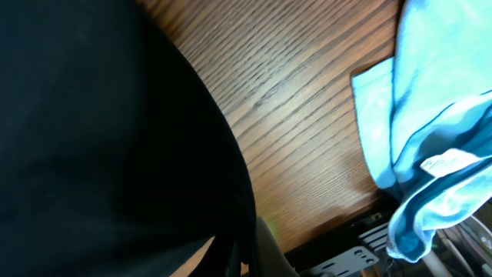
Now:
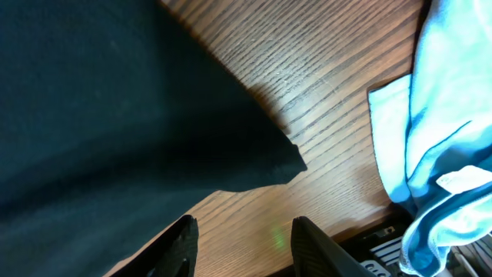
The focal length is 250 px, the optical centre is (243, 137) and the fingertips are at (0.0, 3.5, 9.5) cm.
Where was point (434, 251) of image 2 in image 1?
[420, 234]
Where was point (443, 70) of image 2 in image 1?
[425, 52]
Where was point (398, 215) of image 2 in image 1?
[385, 201]
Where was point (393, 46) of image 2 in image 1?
[375, 28]
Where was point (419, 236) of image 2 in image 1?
[405, 220]
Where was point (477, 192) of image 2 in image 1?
[460, 175]
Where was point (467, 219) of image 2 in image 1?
[450, 202]
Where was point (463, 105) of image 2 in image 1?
[446, 87]
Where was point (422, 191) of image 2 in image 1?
[407, 176]
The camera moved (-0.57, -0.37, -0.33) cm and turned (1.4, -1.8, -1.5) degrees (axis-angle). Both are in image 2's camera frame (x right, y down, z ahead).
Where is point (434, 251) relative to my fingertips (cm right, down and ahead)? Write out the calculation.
Match in image 1: (420, 234)
Lens distortion: small
Without the rotation = (420, 234) rotated by (-1.4, 1.8, 1.5) degrees = (431, 248)
Shift in x = 431 − 434 = -3 px, too small to triangulate
Depth ≈ 21.8 cm
Right of the camera ≈ 16.9 cm
Down from the camera ≈ 10.0 cm
From the fingertips = (right, down, depth) − fingertips = (16.9, 10.0, 21.8) − (0.0, 3.5, 9.5) = (16.9, 6.5, 12.3) cm
Between the fingers? no
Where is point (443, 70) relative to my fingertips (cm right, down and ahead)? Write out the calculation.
Match in image 1: (425, 52)
Lens distortion: small
Without the rotation = (425, 52) rotated by (-1.4, 1.8, 1.5) degrees = (438, 62)
Shift in y = 62 − 70 = -8 px, too small to triangulate
Depth ≈ 13.9 cm
Right of the camera = (x − centre x) × depth / focal length = (443 − 243) × 13.9 / 250 = 11.1 cm
Down from the camera = (y − centre y) × depth / focal length = (70 − 137) × 13.9 / 250 = -3.7 cm
From the fingertips = (right, down, depth) − fingertips = (11.1, -3.7, 13.9) − (0.0, 3.5, 9.5) = (11.1, -7.2, 4.4) cm
Between the fingers? no
